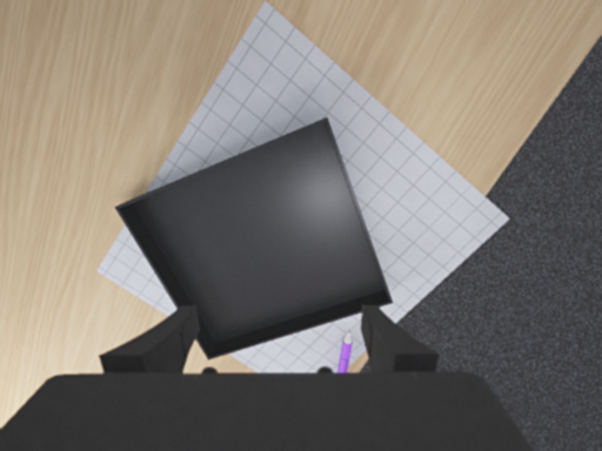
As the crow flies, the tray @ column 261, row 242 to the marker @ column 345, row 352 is 185 mm.
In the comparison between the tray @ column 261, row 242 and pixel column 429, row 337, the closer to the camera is the tray @ column 261, row 242.
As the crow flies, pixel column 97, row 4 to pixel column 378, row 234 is 373 mm.
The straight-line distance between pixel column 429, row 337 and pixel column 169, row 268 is 1200 mm.
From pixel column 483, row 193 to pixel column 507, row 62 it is 131 mm.
